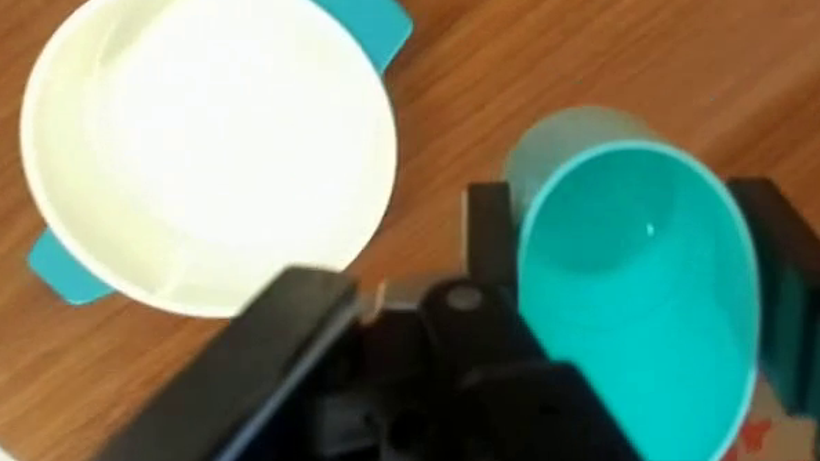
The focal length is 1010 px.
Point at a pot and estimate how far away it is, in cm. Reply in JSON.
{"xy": [216, 141], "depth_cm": 40.1}
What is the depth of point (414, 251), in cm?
42.3
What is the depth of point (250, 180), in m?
0.41
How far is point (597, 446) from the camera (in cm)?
9.1
